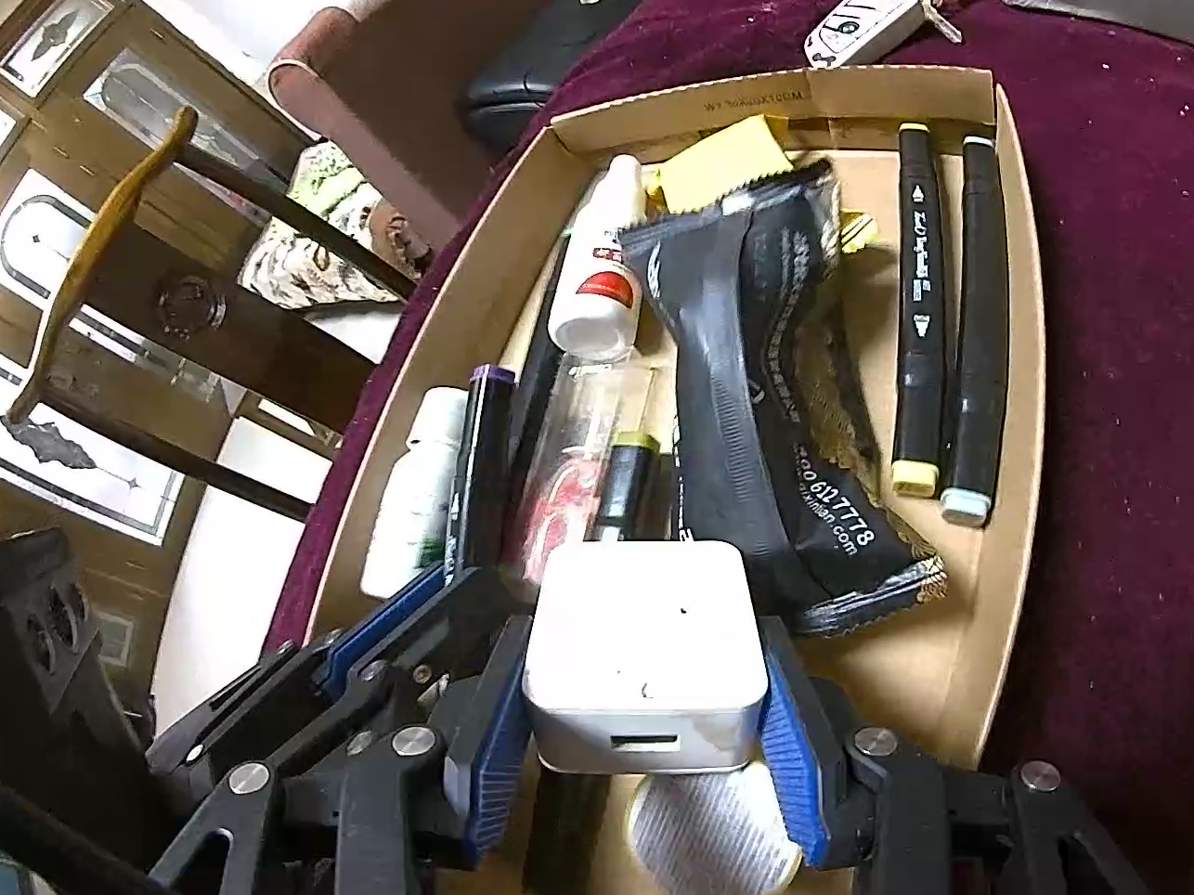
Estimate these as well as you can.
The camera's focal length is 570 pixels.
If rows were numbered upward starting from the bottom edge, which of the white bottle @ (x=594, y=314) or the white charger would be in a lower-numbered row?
the white charger
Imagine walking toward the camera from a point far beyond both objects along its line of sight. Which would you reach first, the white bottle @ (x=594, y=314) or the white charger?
the white bottle
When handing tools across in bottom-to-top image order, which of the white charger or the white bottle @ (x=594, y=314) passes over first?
the white charger
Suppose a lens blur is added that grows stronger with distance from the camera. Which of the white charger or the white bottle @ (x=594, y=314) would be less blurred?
the white charger
